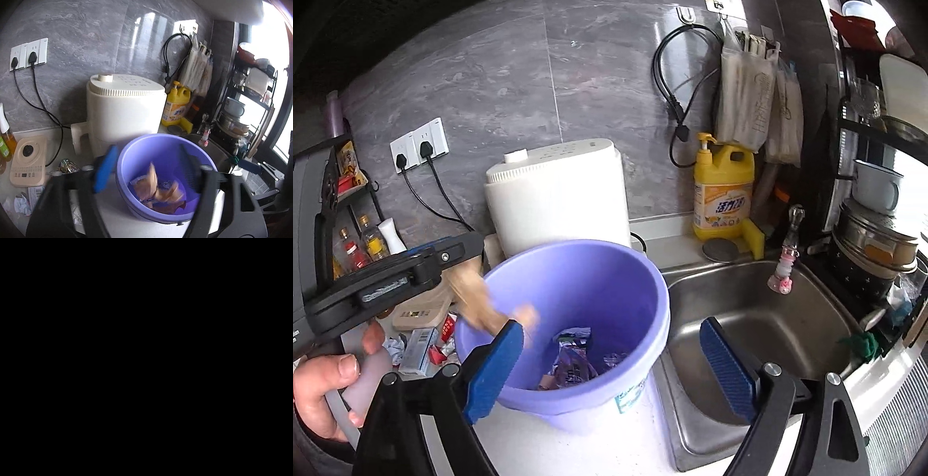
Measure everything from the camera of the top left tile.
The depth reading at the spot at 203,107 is 0.643 meters.
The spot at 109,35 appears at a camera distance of 0.299 meters.
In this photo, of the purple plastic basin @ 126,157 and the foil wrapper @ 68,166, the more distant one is the foil wrapper.
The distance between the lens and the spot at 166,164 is 0.287 meters.
